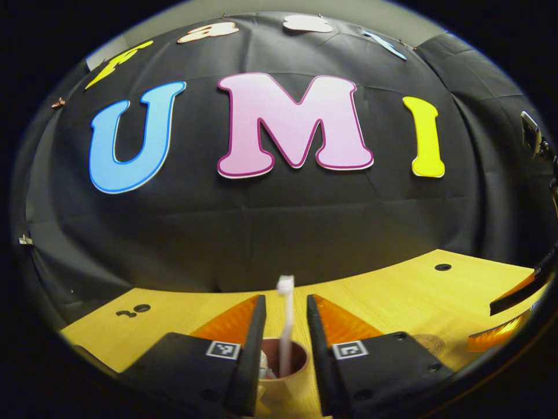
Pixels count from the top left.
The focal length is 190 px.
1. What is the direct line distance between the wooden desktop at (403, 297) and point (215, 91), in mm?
679 millimetres
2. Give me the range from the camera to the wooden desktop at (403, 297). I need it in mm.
290 millimetres
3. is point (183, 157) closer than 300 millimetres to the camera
no
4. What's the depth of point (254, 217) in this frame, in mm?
401 millimetres
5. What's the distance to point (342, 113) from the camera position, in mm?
377 millimetres
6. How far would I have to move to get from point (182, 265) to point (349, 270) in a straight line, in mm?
433 millimetres
